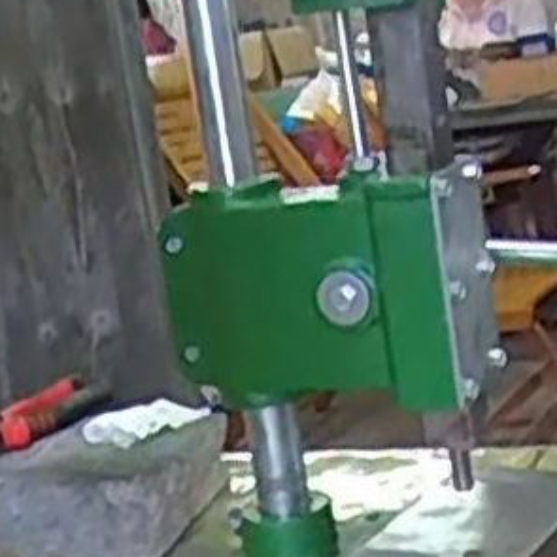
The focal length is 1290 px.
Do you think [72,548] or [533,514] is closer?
[533,514]

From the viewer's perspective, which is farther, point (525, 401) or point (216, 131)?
point (525, 401)

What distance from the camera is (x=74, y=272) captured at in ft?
6.10

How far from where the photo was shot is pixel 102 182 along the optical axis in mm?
1823

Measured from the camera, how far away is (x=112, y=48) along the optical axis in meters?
1.79

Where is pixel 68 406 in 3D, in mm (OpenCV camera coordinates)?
(-160, 98, 1015)

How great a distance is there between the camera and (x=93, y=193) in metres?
1.82

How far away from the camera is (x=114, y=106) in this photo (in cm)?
183.9

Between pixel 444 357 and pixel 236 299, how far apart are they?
12.6cm

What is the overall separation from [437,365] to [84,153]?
3.872ft

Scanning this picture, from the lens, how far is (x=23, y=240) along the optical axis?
5.960 ft

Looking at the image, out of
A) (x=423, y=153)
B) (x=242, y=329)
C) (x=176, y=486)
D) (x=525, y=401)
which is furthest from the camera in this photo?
(x=525, y=401)

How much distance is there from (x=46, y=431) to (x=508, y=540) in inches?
16.41

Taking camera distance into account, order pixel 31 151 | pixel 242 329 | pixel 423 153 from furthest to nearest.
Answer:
1. pixel 31 151
2. pixel 242 329
3. pixel 423 153

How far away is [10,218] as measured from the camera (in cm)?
179.9

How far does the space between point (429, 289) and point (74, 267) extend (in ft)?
4.05

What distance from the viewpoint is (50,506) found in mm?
913

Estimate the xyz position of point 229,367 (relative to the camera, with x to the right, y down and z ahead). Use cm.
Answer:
(-2.8, 5.1, 75.6)

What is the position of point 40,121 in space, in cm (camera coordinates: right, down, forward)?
(-31.7, -21.1, 175.5)

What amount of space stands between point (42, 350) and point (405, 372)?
1252mm

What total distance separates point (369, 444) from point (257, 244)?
34.3 centimetres

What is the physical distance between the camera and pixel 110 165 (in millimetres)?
1835
